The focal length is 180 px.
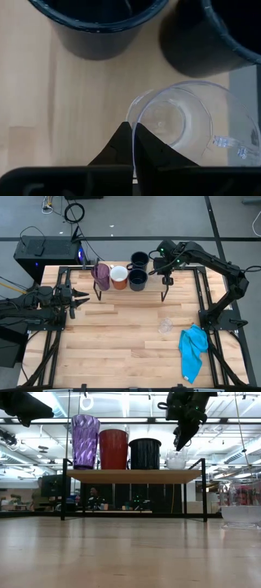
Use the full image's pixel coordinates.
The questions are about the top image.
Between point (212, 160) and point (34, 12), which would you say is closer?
point (212, 160)

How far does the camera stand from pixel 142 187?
0.269ft

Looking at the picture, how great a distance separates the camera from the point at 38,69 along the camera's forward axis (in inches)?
12.12

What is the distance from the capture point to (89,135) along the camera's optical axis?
0.576 feet

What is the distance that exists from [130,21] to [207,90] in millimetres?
112

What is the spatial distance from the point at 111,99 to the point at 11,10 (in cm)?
28.1

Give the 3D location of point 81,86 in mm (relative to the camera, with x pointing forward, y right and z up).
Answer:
(176, -50, 11)

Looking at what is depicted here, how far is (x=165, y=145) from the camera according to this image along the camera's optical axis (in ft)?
0.252

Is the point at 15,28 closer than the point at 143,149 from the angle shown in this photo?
No

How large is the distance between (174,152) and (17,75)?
1.060 ft

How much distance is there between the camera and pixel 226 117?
0.185 m

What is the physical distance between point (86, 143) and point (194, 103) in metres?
0.114

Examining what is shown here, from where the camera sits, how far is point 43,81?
0.309m

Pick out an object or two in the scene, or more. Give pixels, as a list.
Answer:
- clear glass [192, 122]

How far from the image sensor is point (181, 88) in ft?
0.553

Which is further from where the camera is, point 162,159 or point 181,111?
point 181,111

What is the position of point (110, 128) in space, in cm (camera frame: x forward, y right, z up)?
(18.0, -2.1, -3.1)

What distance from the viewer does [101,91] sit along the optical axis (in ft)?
0.591
